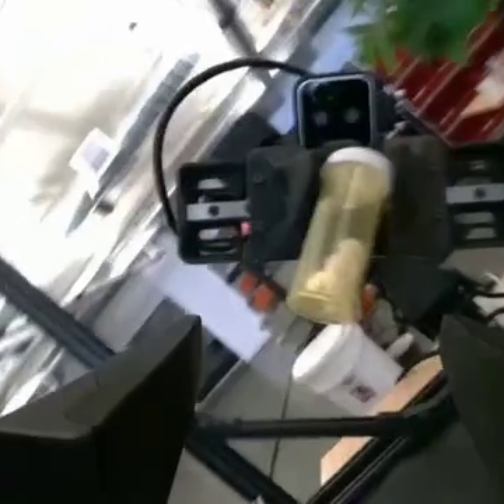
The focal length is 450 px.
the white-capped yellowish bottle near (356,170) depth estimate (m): 0.17
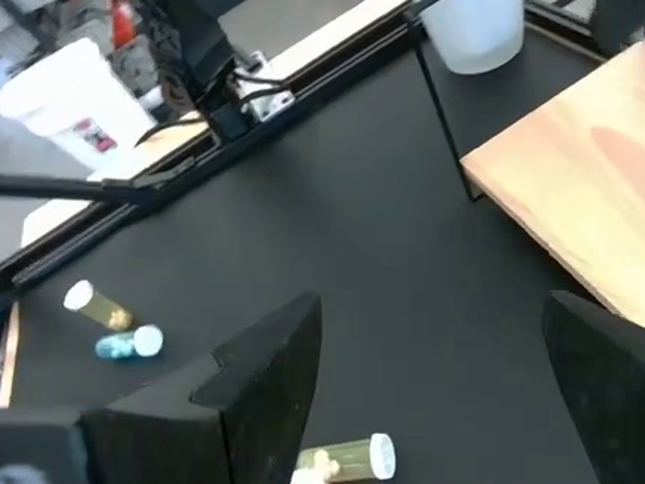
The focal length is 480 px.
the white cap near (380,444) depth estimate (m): 0.31
